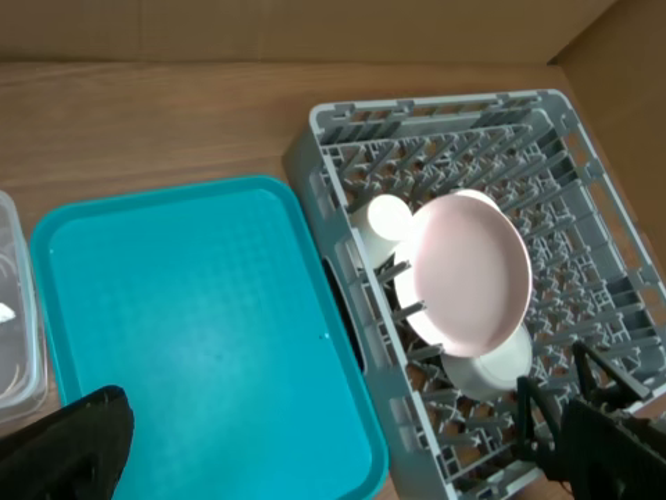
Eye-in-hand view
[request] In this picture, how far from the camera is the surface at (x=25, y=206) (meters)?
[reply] The range from the camera to the surface at (x=25, y=206) is 0.498 metres.
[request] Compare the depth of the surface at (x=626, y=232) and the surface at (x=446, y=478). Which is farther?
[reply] Checking the surface at (x=626, y=232) against the surface at (x=446, y=478), the farther from the camera turns out to be the surface at (x=626, y=232).
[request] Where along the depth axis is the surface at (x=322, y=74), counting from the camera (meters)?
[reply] From the lens, the surface at (x=322, y=74) is about 0.714 metres away.
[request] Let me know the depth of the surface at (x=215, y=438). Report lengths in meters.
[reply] The surface at (x=215, y=438) lies at roughly 0.481 metres from the camera.
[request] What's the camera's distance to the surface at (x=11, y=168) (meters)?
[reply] The distance between the camera and the surface at (x=11, y=168) comes out to 0.506 metres.
